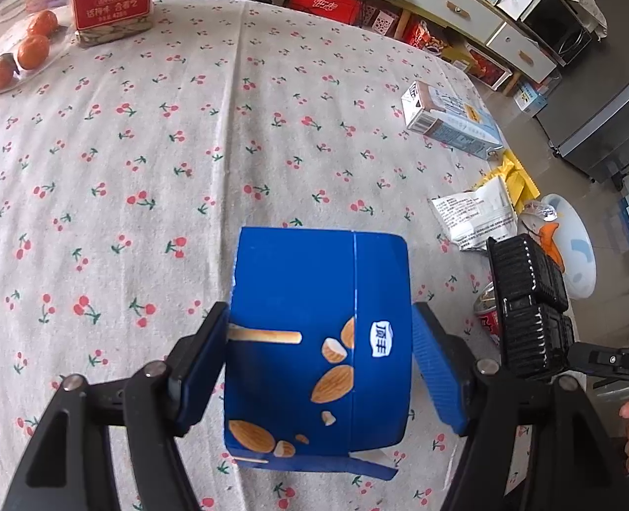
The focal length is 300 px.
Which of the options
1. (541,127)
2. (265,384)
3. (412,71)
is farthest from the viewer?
(541,127)

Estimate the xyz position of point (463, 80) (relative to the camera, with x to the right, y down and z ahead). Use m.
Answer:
(0.246, -0.283, 0.396)

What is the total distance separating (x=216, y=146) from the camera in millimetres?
196

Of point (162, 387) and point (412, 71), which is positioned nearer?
point (162, 387)

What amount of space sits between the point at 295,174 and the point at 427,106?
15.2 cm

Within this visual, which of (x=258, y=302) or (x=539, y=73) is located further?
(x=539, y=73)

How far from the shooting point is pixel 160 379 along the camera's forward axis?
0.232ft

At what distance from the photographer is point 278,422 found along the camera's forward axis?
9.7 cm

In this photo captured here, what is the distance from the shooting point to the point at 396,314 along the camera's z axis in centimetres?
11.3

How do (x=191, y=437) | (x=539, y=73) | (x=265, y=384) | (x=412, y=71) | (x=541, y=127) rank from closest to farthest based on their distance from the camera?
(x=265, y=384), (x=191, y=437), (x=412, y=71), (x=539, y=73), (x=541, y=127)

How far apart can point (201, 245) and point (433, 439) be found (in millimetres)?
200

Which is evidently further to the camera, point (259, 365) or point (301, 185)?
point (301, 185)

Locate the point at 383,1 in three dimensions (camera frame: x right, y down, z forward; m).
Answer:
(0.280, -1.021, 0.887)

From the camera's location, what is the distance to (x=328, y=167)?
22.8 centimetres

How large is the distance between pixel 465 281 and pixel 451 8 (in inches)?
48.24

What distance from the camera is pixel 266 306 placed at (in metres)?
0.112

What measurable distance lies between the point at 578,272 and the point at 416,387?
0.474 meters

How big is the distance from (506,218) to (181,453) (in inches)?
12.00

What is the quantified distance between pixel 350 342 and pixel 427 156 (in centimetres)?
23.2

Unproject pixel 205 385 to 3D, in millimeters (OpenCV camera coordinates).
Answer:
(-33, 40, 83)

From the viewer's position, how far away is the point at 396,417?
9.8cm

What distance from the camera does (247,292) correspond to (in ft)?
0.373

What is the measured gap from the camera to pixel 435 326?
9.7cm
